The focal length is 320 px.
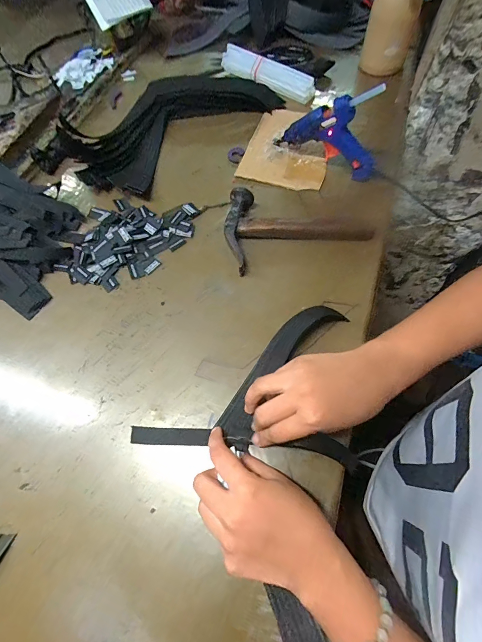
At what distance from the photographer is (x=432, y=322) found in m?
0.30

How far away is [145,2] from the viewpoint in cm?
58.7

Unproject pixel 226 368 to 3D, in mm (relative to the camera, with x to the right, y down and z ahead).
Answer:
(-16, 53, 351)

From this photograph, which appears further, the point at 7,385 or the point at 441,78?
the point at 441,78

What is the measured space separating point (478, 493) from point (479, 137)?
470mm

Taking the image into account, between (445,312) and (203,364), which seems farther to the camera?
(203,364)

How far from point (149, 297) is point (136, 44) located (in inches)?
23.01

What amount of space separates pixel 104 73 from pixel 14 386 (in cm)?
59.7

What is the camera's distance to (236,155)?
1.650 ft

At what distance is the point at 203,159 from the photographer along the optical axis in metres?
0.52

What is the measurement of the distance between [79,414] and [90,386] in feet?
0.10

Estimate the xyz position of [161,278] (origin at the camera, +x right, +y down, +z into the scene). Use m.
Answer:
(-0.102, -0.055, 0.407)

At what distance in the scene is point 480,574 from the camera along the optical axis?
185mm

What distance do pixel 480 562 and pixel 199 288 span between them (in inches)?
13.46

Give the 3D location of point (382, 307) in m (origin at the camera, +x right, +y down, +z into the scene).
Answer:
(0.382, -0.037, 0.857)

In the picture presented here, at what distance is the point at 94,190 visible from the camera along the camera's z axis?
47.4 cm

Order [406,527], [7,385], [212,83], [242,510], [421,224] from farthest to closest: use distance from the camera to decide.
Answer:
[421,224] > [212,83] > [7,385] > [406,527] > [242,510]

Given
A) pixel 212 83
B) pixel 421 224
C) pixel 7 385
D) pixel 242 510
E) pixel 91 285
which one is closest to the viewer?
pixel 242 510

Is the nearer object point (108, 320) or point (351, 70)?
point (108, 320)

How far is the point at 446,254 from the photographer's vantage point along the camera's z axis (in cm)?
64.7

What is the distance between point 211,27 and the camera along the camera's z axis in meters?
0.67

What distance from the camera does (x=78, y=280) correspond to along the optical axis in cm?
41.1

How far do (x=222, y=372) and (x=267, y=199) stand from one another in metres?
0.26
